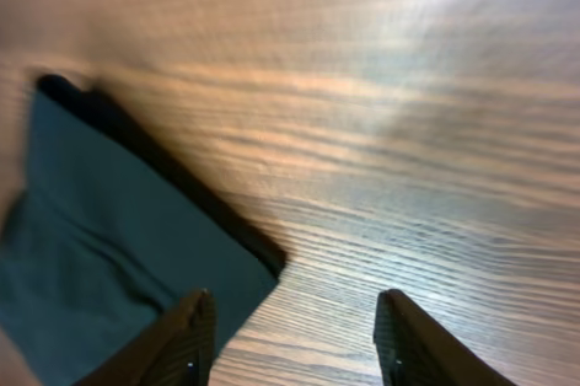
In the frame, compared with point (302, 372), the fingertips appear higher.
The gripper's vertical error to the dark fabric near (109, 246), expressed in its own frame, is 0.101 m down.
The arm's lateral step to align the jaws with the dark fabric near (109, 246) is 0.133 m to the left.
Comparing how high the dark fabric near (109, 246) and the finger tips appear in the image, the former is higher.
